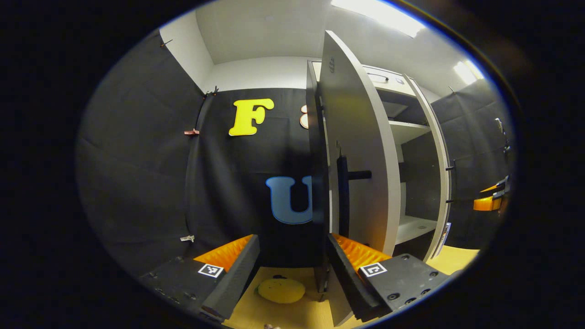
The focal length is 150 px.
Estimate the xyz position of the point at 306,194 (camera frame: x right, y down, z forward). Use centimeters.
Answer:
(8.9, 18.0, 84.8)

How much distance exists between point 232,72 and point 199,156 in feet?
3.205

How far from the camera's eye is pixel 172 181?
0.598 meters

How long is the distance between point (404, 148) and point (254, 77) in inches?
50.35

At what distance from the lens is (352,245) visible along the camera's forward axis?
0.108 meters

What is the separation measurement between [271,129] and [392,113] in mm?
738

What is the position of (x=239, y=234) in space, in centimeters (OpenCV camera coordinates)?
(-31.4, 45.3, 74.8)

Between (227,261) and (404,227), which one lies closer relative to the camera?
(227,261)

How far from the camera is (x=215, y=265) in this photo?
0.235ft

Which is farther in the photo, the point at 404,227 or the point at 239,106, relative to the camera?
the point at 239,106

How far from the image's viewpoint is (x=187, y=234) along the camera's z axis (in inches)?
24.61

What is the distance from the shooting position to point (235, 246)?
0.361 feet

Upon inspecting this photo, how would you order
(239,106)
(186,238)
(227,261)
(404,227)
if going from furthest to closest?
1. (239,106)
2. (186,238)
3. (404,227)
4. (227,261)

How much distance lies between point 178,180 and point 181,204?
16.3cm

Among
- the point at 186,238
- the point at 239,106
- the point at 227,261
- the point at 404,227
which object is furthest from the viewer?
the point at 239,106

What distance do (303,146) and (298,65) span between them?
102.6 cm

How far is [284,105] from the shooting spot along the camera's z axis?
3.083 ft

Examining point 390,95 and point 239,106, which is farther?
point 239,106

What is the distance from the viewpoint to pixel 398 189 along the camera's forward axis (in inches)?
4.37

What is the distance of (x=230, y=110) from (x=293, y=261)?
48.04 inches

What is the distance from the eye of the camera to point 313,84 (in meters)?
0.434

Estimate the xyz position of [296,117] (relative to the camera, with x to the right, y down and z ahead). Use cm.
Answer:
(3.0, -38.6, 93.1)

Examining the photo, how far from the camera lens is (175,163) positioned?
630mm
